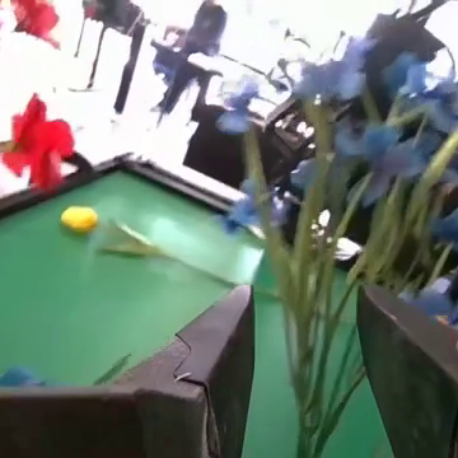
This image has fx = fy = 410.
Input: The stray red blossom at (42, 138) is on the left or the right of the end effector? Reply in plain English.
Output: Left, I think.
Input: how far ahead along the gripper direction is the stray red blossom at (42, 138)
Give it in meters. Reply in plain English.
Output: 0.098 m from the fingertips.
